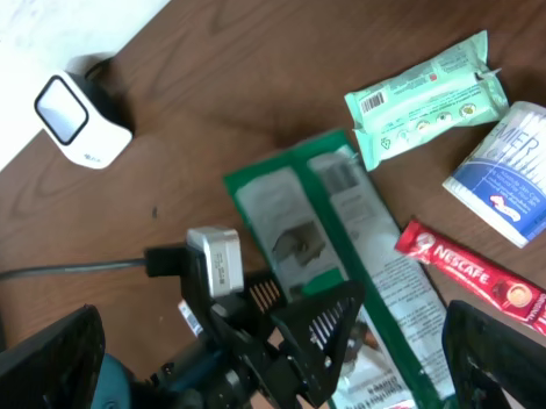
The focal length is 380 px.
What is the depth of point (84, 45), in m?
0.562
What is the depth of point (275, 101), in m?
0.447
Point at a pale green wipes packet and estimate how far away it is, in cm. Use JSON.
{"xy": [446, 94], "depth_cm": 32.7}
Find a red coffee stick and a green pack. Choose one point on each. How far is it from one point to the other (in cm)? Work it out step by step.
Red coffee stick: at (516, 296), depth ≈ 31.0 cm
Green pack: at (320, 222), depth ≈ 38.5 cm
Offset across the image ≈ 16.3 cm
Depth offset = 38.5 - 31.0 = 7.5 cm
Straight-line distance = √(offset across the image² + depth offset²) = √(16.3² + 7.5²) = 17.9 cm
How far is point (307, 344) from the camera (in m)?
0.240
